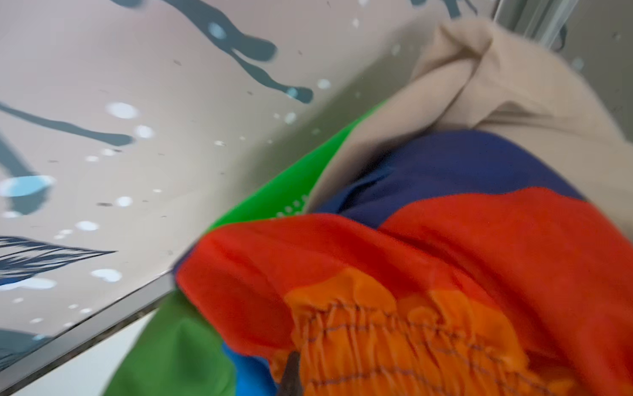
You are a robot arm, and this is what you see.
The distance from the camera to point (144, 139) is 0.206 meters.
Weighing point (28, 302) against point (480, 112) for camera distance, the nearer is point (480, 112).
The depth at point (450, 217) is 0.103 meters.
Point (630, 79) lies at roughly 0.223 meters from the camera.
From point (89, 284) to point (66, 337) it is 0.085 meters.
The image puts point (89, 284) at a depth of 0.291 meters.
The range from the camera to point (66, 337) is 0.317 meters.
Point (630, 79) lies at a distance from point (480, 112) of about 0.180 meters.
